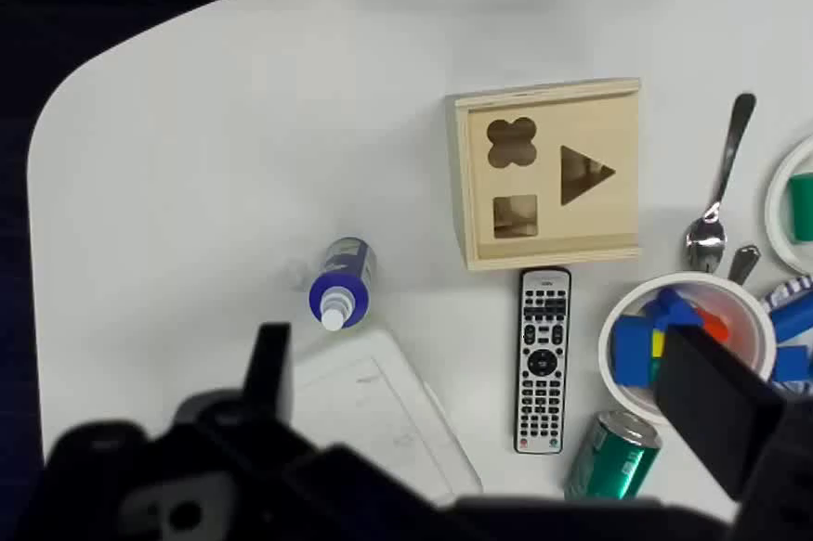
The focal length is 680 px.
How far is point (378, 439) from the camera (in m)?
0.624
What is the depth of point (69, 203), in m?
0.720
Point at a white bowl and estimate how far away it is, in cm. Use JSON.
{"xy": [710, 291], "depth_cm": 66.8}
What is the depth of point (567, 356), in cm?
71.8
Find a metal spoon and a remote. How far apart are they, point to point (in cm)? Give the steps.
Metal spoon: pixel (706, 231), depth ≈ 67.3 cm
Remote: pixel (545, 287), depth ≈ 67.6 cm
Offset in the image plane ≈ 16.7 cm
Depth offset = 67.6 - 67.3 = 0.3 cm
Straight-line distance = sqrt(offset in the image plane^2 + depth offset^2) = sqrt(16.7^2 + 0.3^2) = 16.7 cm
